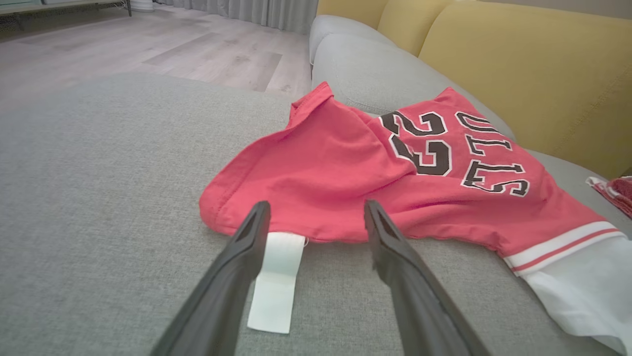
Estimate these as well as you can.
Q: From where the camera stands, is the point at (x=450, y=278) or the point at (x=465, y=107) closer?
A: the point at (x=450, y=278)
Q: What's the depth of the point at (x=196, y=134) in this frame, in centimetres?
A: Its depth is about 25.4 centimeters.
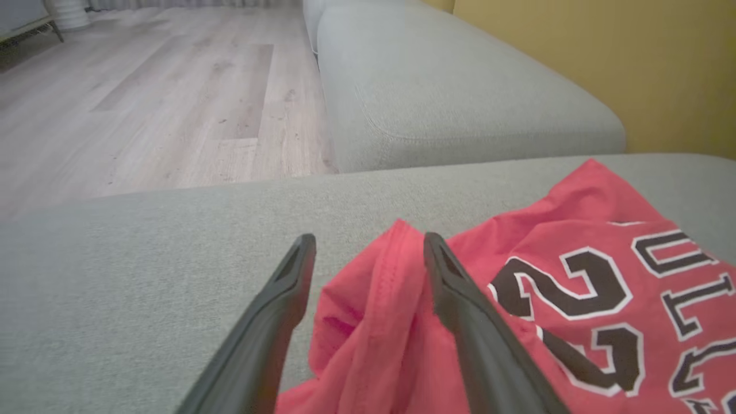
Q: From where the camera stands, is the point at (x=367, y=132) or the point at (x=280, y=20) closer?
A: the point at (x=367, y=132)
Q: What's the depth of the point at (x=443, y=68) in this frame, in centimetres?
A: Its depth is about 58.8 centimeters.
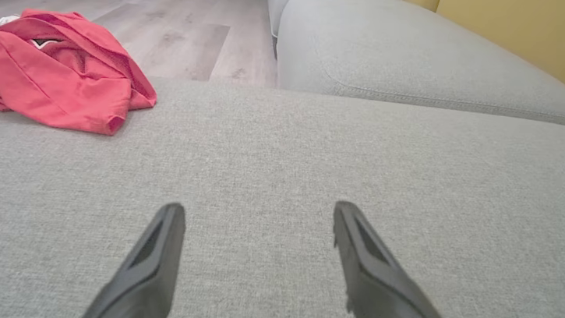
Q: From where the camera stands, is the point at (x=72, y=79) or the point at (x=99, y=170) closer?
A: the point at (x=99, y=170)
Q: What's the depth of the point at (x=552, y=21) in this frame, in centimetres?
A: Its depth is about 95.4 centimeters.
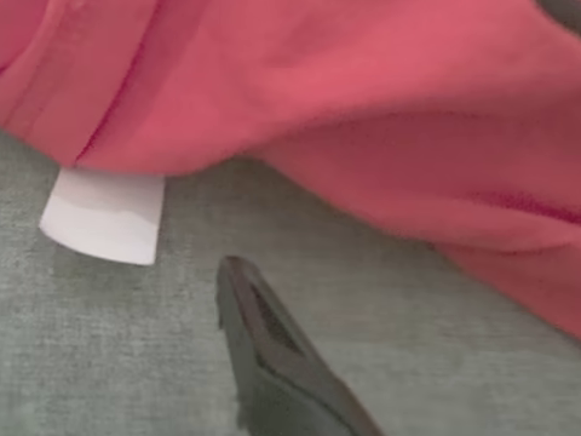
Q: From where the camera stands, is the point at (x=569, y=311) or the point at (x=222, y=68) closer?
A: the point at (x=222, y=68)
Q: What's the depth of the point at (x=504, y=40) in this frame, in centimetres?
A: Its depth is about 12.2 centimeters.
